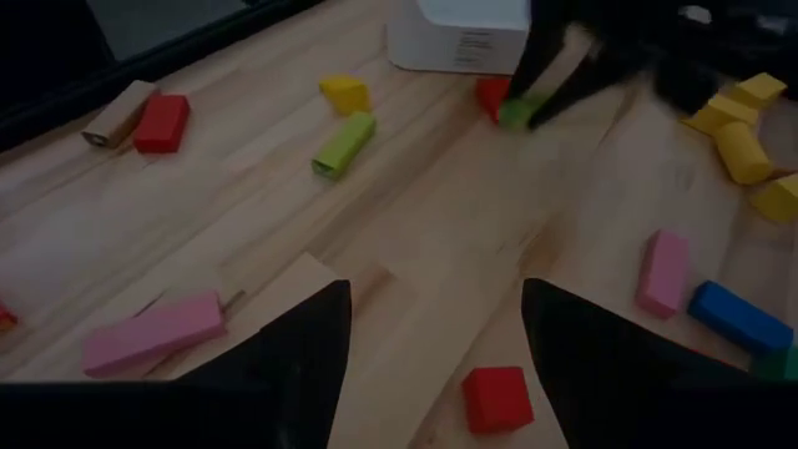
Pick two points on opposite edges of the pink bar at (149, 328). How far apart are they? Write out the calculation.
Physical span ~ 3.0 cm
Edges: (143, 311), (159, 356)
Span in pixels = sqrt((159 - 143)**2 + (356 - 311)**2) = 48 px
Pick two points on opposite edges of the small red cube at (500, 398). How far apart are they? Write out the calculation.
Physical span ~ 3.6 cm
Edges: (466, 403), (528, 395)
Span in pixels = sqrt((528 - 466)**2 + (403 - 395)**2) = 63 px
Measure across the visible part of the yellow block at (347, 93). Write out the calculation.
Physical span ~ 4.1 cm
Edges: (327, 98), (367, 90)
Span in pixels = sqrt((367 - 327)**2 + (98 - 90)**2) = 41 px
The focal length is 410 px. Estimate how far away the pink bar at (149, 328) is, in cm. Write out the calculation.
Depth = focal length * physical span / span in pixels = 410 * 3.0 / 48 = 25.6 cm
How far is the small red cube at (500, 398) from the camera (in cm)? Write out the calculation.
Depth = focal length * physical span / span in pixels = 410 * 3.6 / 63 = 23.4 cm
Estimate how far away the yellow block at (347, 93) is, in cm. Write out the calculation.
Depth = focal length * physical span / span in pixels = 410 * 4.1 / 41 = 41.0 cm
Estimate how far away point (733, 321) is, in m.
0.287
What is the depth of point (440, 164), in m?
0.370
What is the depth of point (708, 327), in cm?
29.8
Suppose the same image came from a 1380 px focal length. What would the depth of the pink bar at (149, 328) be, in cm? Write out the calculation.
Depth = focal length * physical span / span in pixels = 1380 * 3.0 / 48 = 86.2 cm
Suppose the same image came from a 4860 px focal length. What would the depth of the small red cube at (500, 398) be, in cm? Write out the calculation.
Depth = focal length * physical span / span in pixels = 4860 * 3.6 / 63 = 277.7 cm
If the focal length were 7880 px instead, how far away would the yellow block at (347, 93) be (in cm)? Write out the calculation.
Depth = focal length * physical span / span in pixels = 7880 * 4.1 / 41 = 788.0 cm
